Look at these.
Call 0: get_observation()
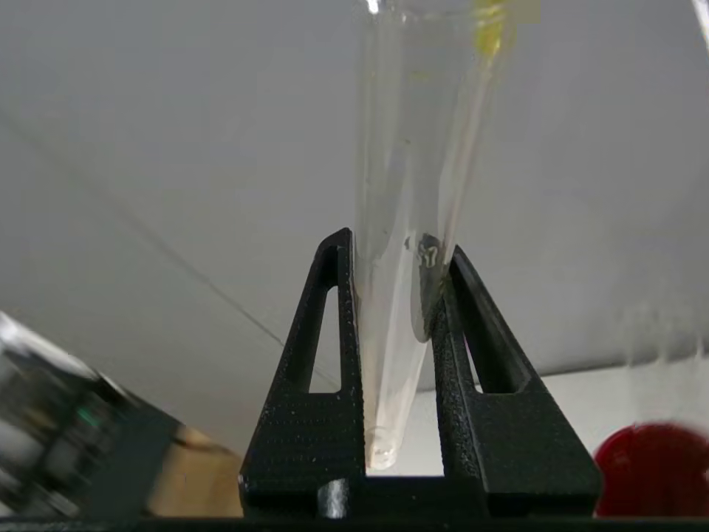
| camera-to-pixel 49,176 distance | 40.5 cm. |
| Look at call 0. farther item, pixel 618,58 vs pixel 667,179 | Pixel 667,179. |
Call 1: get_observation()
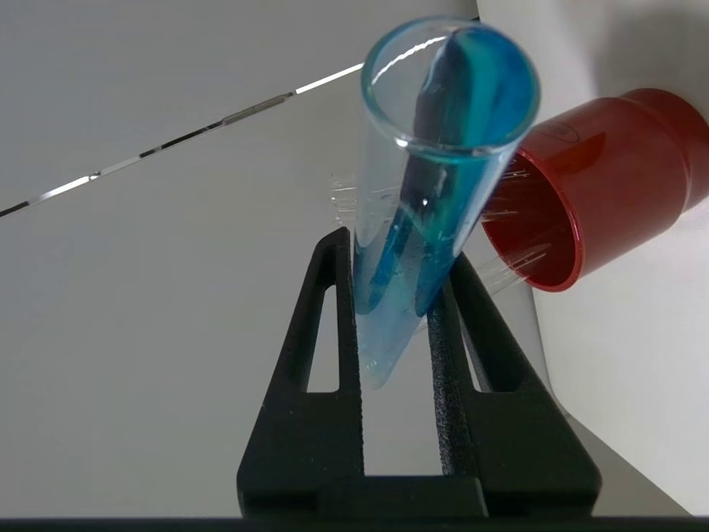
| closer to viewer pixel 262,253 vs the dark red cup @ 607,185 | The dark red cup @ 607,185. |
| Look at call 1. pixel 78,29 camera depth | 27.6 cm. |
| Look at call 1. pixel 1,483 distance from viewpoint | 35.1 cm. |
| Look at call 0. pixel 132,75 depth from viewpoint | 31.4 cm. |
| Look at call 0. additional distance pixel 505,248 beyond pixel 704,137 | 9.0 cm. |
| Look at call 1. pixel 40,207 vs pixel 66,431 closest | Pixel 40,207. |
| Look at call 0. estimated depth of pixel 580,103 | 26.4 cm. |
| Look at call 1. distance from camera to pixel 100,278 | 32.7 cm. |
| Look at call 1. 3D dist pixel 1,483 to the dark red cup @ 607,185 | 44.8 cm. |
